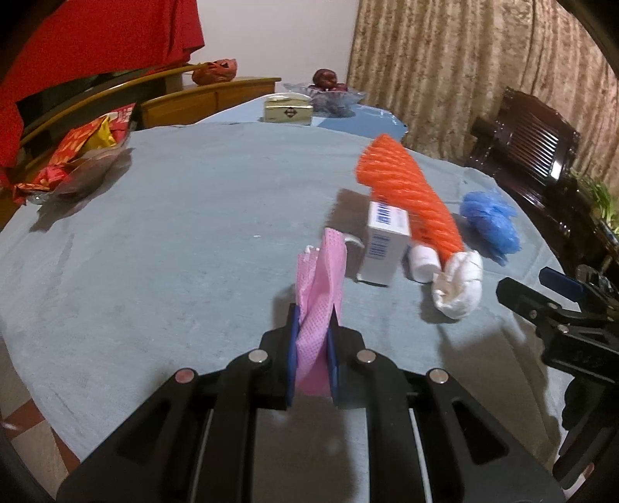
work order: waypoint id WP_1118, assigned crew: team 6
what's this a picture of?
it's an indoor view of a black gripper holding a pink item above a covered table with assorted small things on it.

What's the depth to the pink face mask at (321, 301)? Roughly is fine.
The pink face mask at (321, 301) sits about 11 cm away.

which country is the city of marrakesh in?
marrakesh is in morocco.

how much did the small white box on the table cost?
i can't tell what the box cost from a photo.

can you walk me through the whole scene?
a black gripper reaches over a cloth-covered table and holds something pink and crumpled, with a few small items grouped nearby. behind it there's another table with a bowl on it, a dark chair and patterned curtains. on the left there's some wooden furniture with a red cloth and a few shiny packets.

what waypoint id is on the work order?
WP_1118

